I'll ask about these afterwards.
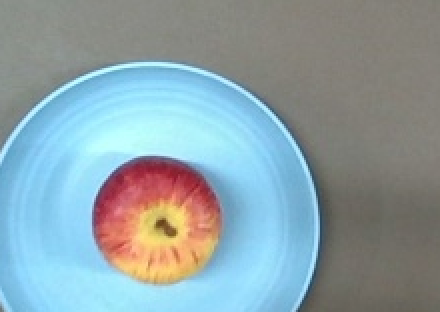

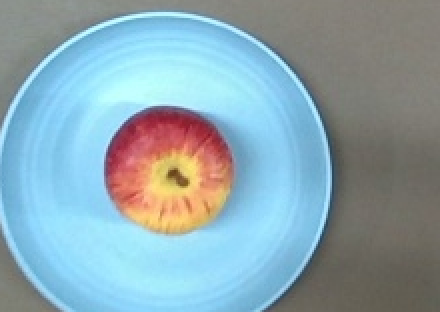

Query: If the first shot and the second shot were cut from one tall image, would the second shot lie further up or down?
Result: Down
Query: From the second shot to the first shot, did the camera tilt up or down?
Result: Up
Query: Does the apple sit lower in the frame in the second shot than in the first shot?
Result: No
